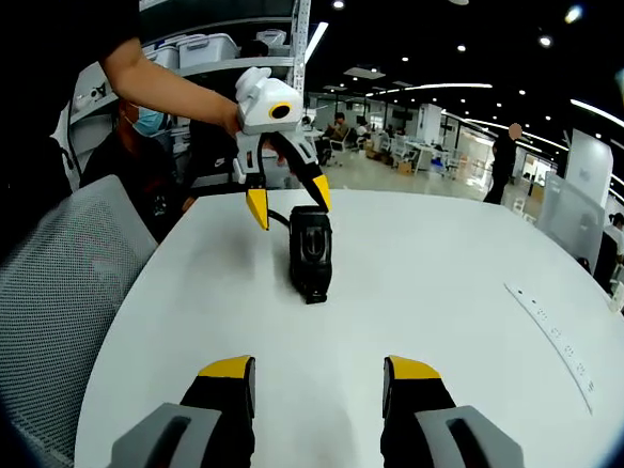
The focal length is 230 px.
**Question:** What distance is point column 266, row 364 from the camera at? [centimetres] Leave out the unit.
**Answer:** 17.2

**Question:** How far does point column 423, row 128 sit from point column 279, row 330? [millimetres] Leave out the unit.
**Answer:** 6128

